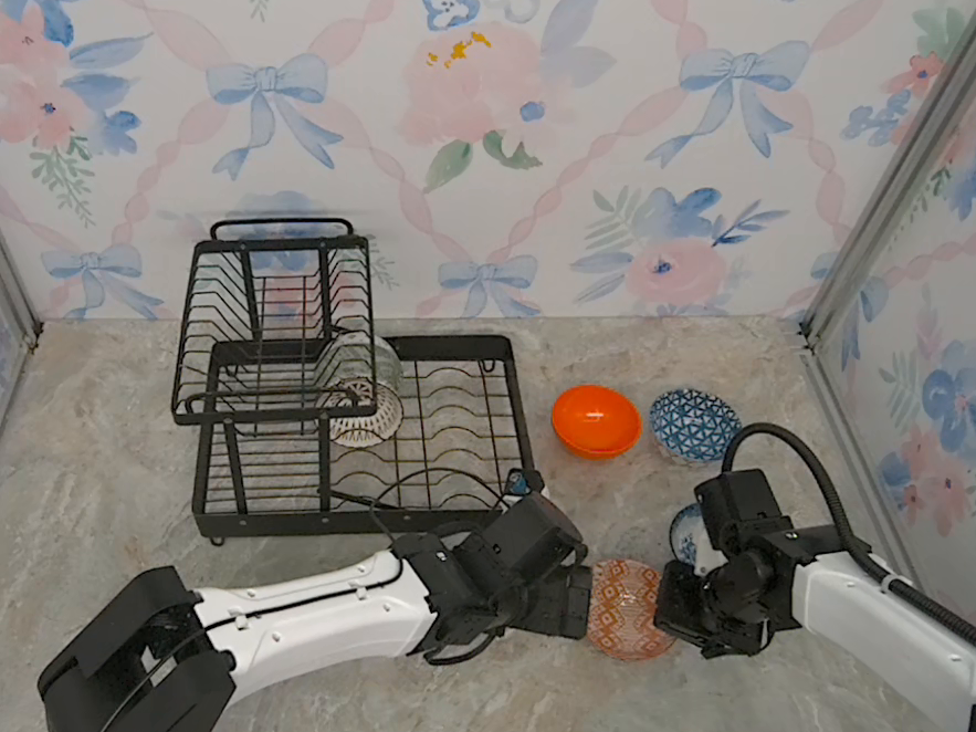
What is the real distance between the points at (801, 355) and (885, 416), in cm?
15.3
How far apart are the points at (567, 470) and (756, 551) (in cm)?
40.9
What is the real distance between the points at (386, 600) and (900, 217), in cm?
91.6
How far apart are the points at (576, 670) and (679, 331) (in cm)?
56.5
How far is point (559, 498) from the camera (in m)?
1.04
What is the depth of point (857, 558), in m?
0.60
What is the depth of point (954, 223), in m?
0.97
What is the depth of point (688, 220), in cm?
112.0
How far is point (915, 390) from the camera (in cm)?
104.6
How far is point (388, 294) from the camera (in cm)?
121.9
